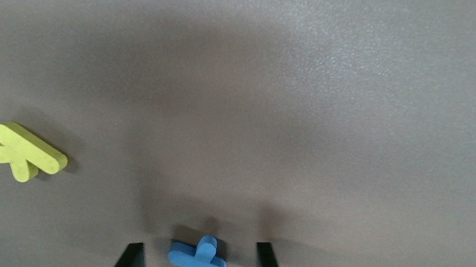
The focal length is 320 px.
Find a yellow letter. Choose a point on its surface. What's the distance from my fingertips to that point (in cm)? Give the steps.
Where the fingertips would meet: pixel (199, 260), depth ~ 16.4 cm
Yellow letter: pixel (23, 153), depth ~ 14.5 cm
Forward = object depth - fingertip depth = 14.5 - 16.4 = -1.9 cm
Right of the fingertips ~ -7.9 cm
Down from the fingertips ~ -5.5 cm
Distance = sqrt(forward**2 + right**2 + down**2) = sqrt((-1.9)**2 + (-7.9)**2 + (-5.5)**2) = 9.8 cm
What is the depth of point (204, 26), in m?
0.134
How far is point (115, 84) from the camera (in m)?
0.143
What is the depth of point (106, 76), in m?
0.142
